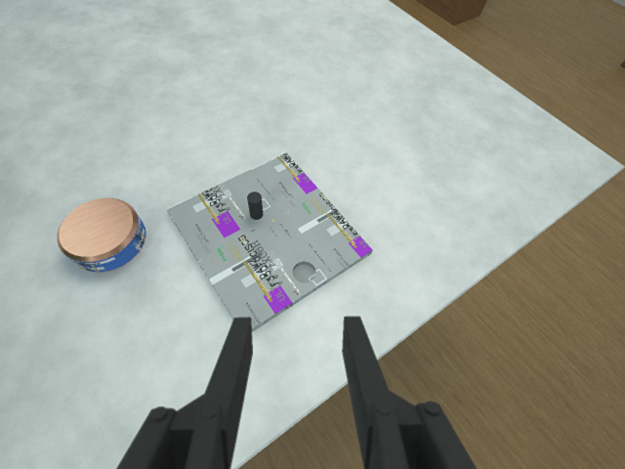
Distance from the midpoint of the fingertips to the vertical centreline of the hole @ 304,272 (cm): 13
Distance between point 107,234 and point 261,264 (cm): 17
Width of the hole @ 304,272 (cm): 3
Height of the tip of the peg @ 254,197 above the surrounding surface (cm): 4
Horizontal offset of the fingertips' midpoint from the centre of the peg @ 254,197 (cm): 21
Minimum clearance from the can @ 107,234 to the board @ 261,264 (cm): 3
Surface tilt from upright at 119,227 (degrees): 90
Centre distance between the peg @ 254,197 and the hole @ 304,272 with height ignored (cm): 10
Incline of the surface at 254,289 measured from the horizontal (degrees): 0
